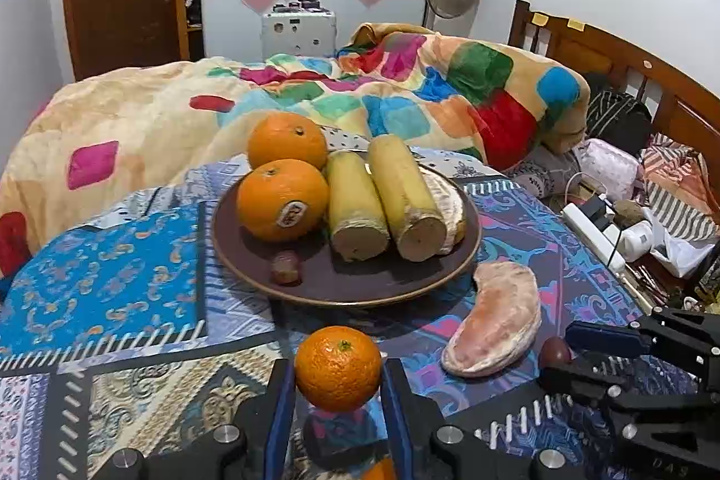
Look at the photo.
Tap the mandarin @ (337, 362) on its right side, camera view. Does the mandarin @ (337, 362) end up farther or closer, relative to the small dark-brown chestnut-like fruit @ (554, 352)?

farther

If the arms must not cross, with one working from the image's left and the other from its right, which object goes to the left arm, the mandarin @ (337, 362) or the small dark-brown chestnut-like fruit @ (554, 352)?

the mandarin

